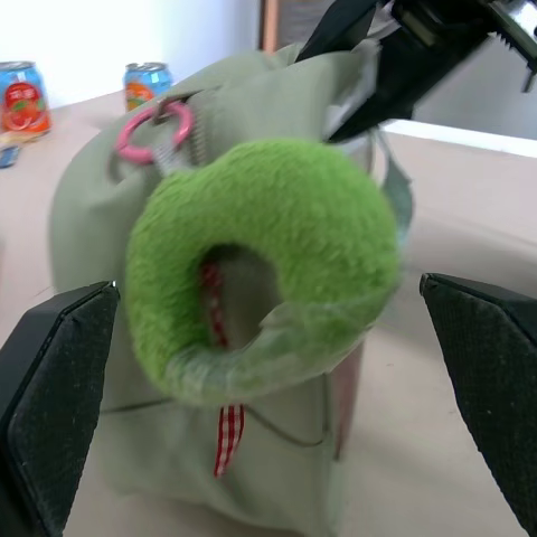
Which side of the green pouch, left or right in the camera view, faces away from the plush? left
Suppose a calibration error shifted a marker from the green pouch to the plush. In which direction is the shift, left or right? right
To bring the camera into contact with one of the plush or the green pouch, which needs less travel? the plush
